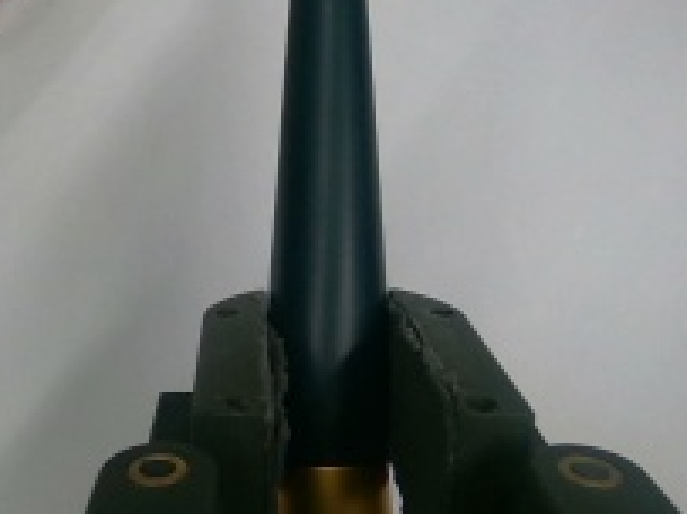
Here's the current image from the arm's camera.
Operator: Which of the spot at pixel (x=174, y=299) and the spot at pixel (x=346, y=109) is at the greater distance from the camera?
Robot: spot at pixel (x=174, y=299)
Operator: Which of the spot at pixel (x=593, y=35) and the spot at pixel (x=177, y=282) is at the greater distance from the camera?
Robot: spot at pixel (x=593, y=35)
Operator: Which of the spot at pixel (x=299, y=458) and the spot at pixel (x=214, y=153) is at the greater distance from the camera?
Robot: spot at pixel (x=214, y=153)
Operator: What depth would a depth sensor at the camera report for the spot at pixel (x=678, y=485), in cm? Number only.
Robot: 17.7
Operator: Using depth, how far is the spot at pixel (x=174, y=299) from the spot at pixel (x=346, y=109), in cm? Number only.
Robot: 10.0
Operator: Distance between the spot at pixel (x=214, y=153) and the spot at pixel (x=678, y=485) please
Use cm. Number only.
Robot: 13.7
